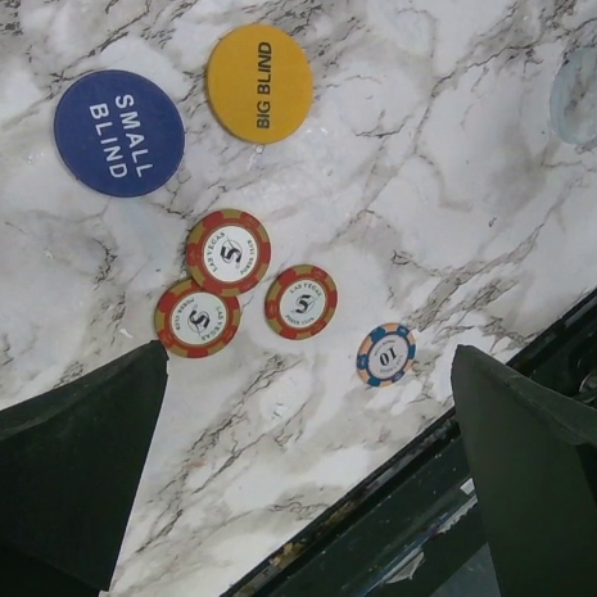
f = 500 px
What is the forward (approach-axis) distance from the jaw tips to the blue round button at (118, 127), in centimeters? approx. 9.3cm
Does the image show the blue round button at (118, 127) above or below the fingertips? above
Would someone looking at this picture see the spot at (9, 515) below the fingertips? yes
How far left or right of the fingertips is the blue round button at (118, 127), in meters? left: 0.075m
